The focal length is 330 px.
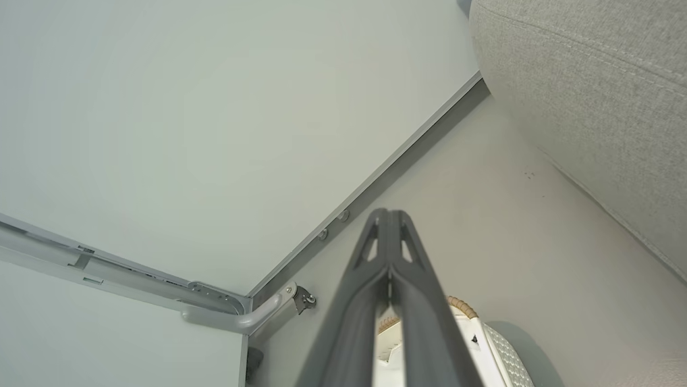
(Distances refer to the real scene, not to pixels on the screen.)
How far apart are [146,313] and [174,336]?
8.2 centimetres

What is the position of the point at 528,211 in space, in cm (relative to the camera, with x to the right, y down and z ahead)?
(31.4, 3.1, 53.2)

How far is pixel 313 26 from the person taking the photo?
0.603 meters

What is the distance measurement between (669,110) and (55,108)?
2.760 feet

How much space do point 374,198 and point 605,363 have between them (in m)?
0.613

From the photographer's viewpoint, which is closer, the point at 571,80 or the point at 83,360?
the point at 571,80

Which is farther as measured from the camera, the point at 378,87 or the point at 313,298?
the point at 313,298

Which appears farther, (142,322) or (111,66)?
(142,322)

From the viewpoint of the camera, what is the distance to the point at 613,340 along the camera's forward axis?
36.7 cm

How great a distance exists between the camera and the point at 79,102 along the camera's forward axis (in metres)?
0.626

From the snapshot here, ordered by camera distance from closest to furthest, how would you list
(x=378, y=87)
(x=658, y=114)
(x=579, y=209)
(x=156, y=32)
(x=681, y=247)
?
1. (x=658, y=114)
2. (x=681, y=247)
3. (x=579, y=209)
4. (x=156, y=32)
5. (x=378, y=87)

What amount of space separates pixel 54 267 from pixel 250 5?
0.654 meters

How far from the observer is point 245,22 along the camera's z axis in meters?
0.588

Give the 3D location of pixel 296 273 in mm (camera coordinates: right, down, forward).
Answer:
(-139, 243, 1022)

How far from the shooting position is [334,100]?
69.2 centimetres

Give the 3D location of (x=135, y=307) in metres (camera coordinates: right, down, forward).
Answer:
(-0.459, 0.253, 0.774)

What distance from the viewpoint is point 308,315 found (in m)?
0.873

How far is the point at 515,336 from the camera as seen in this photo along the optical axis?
459mm

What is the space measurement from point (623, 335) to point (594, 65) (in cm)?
34.7

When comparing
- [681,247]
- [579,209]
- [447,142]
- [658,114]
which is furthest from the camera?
[447,142]

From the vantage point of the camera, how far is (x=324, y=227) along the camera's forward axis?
2.954 ft

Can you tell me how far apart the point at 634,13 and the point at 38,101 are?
32.83 inches

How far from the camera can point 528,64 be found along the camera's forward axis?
0.277m
